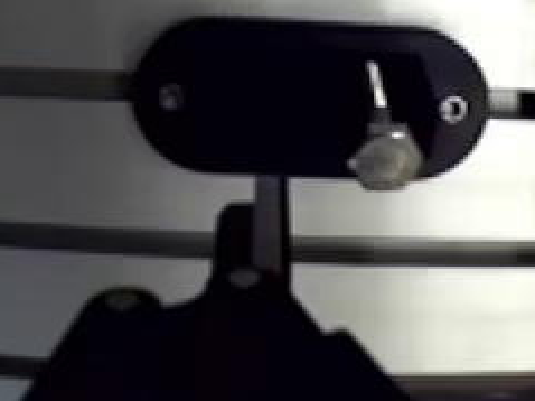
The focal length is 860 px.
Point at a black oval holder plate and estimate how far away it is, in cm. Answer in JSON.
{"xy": [247, 86], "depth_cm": 24.1}
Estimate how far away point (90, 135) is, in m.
0.258
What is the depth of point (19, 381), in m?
0.281
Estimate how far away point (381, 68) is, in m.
0.243
